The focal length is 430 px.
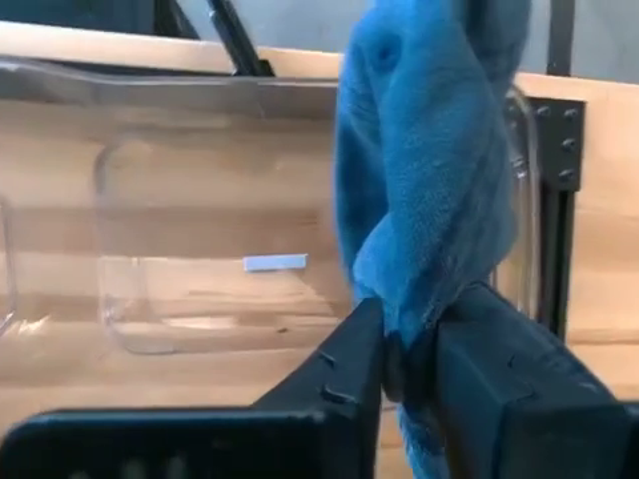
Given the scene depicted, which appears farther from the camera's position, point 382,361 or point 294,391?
point 382,361

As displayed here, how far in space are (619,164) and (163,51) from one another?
32.2cm

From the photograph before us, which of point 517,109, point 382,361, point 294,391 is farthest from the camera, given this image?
point 517,109

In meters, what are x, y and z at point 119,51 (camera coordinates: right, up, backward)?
(-0.122, 0.116, -0.279)

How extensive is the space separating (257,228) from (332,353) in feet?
0.727

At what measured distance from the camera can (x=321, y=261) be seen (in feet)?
0.951

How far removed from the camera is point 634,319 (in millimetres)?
300

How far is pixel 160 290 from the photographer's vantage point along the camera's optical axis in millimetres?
293

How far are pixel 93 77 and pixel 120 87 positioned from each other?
1.6cm

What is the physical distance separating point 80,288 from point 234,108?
0.152m

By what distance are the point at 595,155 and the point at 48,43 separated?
366 mm

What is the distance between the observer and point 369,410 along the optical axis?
64 mm

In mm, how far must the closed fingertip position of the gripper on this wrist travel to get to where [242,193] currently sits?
200

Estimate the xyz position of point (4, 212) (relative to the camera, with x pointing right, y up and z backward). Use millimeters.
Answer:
(-195, 17, -291)

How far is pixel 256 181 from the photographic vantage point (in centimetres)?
28.7

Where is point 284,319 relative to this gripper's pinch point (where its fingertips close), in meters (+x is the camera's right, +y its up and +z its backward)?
(-0.045, -0.035, -0.186)

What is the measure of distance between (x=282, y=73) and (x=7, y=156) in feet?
0.585

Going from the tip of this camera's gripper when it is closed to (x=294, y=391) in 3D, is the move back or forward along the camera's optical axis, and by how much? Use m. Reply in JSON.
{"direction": "back", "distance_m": 0.045}

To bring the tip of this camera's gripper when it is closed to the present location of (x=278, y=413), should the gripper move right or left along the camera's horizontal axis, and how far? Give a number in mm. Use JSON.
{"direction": "left", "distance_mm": 26}

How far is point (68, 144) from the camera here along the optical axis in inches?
11.35

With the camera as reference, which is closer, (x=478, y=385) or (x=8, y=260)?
(x=478, y=385)

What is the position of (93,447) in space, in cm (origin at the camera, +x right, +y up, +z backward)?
(-1.8, -1.7, -3.7)

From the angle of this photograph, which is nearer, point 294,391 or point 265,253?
point 294,391

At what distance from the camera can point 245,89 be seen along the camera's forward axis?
0.891 feet

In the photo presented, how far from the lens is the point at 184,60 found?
11.05 inches

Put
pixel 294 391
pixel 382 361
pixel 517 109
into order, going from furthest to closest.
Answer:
pixel 517 109
pixel 382 361
pixel 294 391

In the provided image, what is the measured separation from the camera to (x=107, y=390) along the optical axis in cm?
29.7
